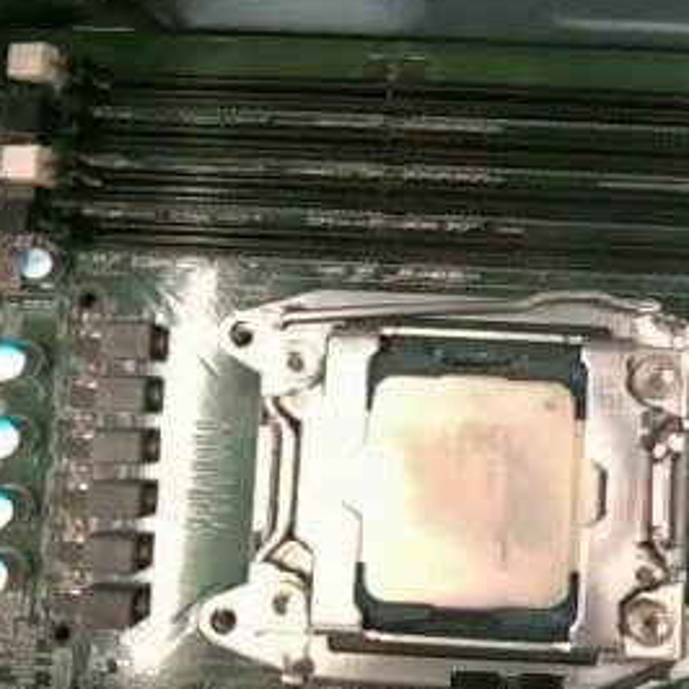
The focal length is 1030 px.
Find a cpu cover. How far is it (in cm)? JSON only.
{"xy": [679, 444], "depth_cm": 19.7}
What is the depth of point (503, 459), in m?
0.195
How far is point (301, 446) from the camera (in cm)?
19.9
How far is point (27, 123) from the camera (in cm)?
19.4
